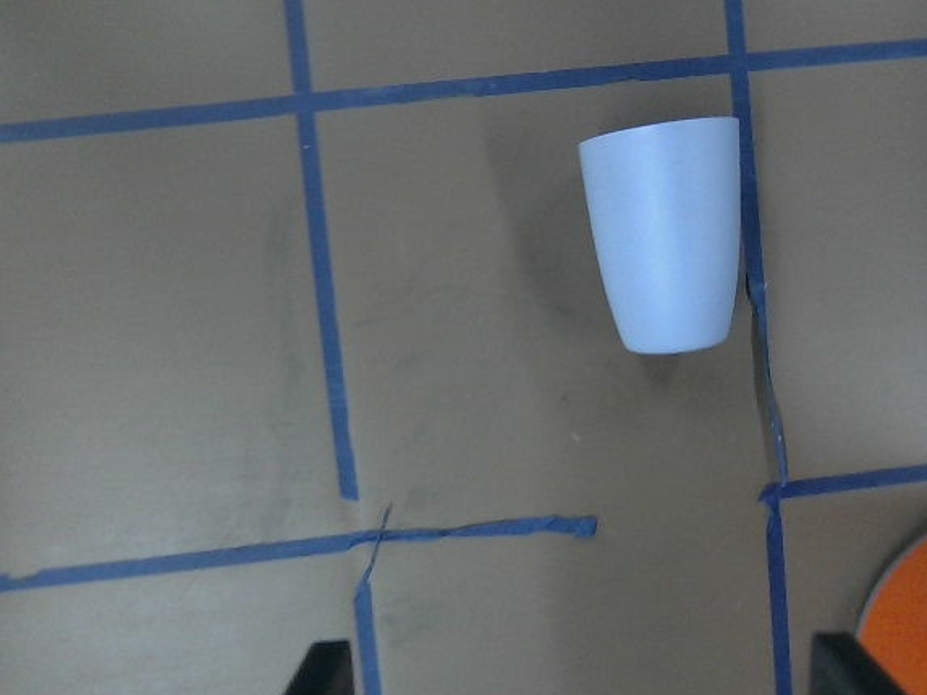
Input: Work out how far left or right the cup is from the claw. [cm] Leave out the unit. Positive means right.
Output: +5.2
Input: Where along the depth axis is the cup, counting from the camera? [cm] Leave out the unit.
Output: 34.3
